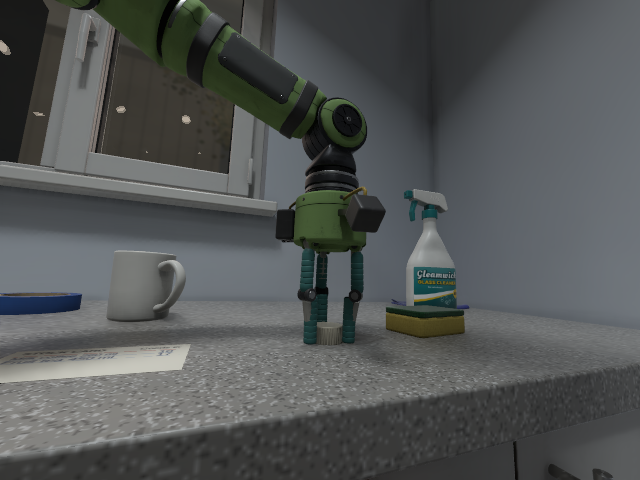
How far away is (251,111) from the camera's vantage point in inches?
11.58

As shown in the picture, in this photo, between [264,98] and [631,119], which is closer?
[264,98]

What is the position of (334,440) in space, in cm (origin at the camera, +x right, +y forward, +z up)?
(0.8, 14.2, -10.6)

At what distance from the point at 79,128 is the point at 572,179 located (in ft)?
3.956

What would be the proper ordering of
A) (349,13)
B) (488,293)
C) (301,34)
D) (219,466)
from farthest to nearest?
(349,13) > (301,34) > (488,293) > (219,466)

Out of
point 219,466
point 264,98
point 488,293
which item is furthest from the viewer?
point 488,293

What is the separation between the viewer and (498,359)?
0.249 metres

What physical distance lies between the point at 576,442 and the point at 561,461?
1.13 inches

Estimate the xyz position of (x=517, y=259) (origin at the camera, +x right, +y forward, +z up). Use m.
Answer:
(0.522, 0.710, -0.052)

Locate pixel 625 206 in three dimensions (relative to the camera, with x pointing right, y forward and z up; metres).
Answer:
(0.601, 0.528, 0.066)

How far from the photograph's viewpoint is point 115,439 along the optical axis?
0.111 metres

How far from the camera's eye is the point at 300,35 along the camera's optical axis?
0.886 meters

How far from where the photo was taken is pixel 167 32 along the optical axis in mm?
241

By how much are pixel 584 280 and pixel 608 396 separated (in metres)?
0.475

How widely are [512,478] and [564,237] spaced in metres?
0.590

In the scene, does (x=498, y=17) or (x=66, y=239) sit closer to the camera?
(x=66, y=239)

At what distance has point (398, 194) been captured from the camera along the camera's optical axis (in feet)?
3.121

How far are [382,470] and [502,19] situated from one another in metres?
1.153

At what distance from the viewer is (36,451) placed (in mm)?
102

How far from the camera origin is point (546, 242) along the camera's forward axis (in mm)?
650

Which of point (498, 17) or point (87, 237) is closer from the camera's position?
point (87, 237)

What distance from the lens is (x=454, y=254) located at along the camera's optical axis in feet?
2.955

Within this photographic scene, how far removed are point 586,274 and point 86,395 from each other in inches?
32.24
